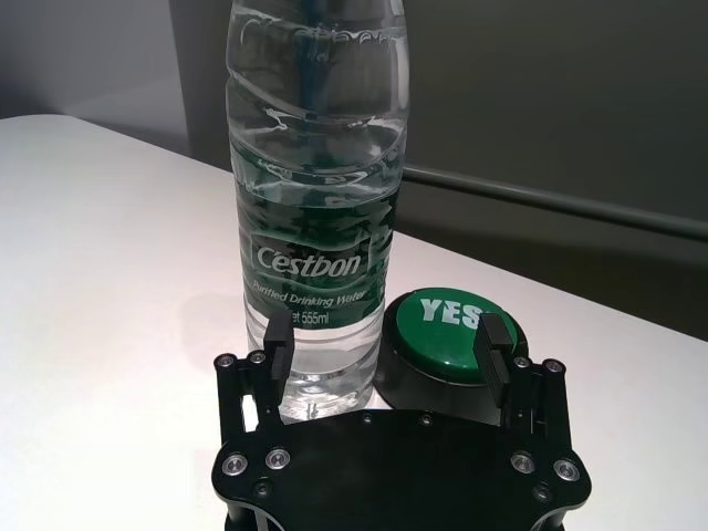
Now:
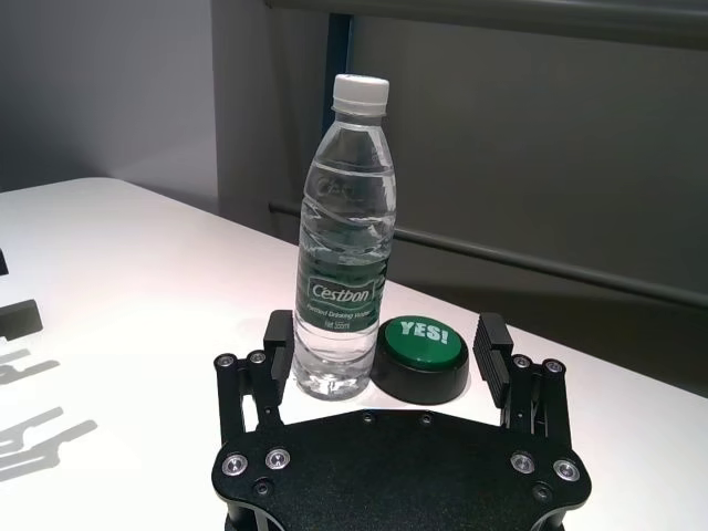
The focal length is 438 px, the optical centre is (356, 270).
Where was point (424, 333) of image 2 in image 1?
[458, 318]
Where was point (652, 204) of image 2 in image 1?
out of view
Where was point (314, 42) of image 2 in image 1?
out of view
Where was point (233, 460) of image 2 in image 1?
on the gripper
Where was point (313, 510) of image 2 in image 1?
on the gripper
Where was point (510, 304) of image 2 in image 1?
[548, 259]
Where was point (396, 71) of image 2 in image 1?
out of view
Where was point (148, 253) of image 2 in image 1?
[83, 206]
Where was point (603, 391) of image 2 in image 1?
out of view
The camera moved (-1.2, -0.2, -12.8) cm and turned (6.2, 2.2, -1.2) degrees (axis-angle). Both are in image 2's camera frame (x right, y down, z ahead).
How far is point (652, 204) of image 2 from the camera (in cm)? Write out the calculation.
In image 1: out of view, so can't triangulate
Depth by eye ≈ 72.6 cm
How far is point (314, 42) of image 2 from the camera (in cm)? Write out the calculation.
In image 1: out of view, so can't triangulate
Depth by eye ≈ 78.0 cm
